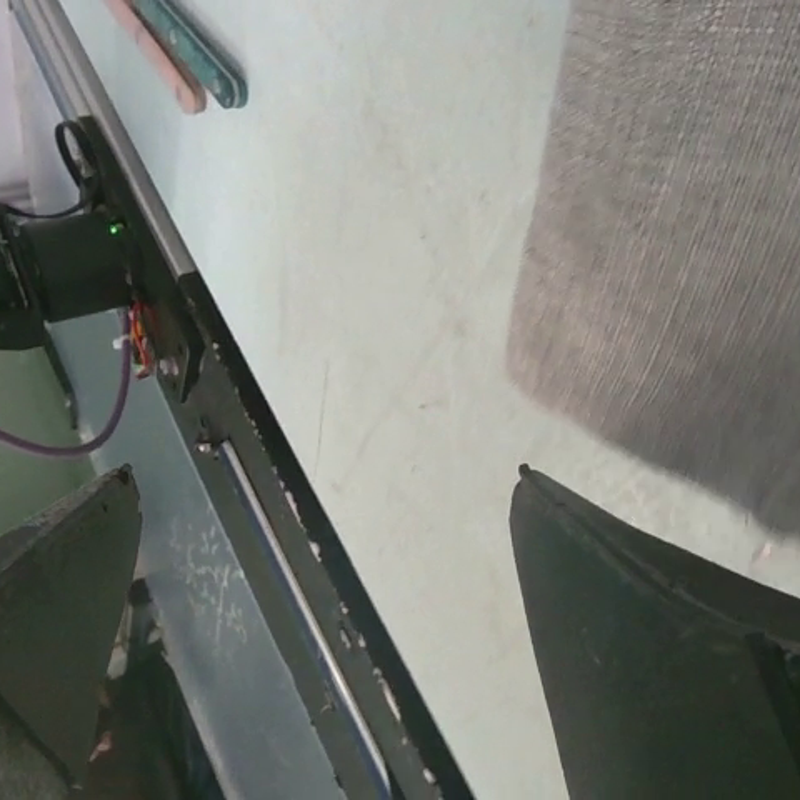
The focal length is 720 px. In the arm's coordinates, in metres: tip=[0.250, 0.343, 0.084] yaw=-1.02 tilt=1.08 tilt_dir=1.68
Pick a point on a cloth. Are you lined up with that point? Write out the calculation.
Cloth: at (774, 307)
Going straight down, the gripper lands at: (548, 403)
Gap right in the image ≈ 0.045 m
Gap up in the image ≈ 0.041 m
Image right, in the arm's axes = (cos(yaw), sin(yaw)) = (cos(-1.02), sin(-1.02)) = (0.523, -0.852)
Image up, in the arm's axes = (-sin(yaw), cos(yaw)) = (0.852, 0.523)
Move = gap right · image right + gap up · image up = 0.045 · (0.523, -0.852) + 0.041 · (0.852, 0.523) = (0.058, -0.017) m
Goal = tip + move = (0.250, 0.343) + (0.058, -0.017) = (0.308, 0.326) m
Distance to move = √(0.058² + (-0.017)²) = 0.060 m
Lined up (within 0.02 m)? 0.060 ≥ 0.02, so no
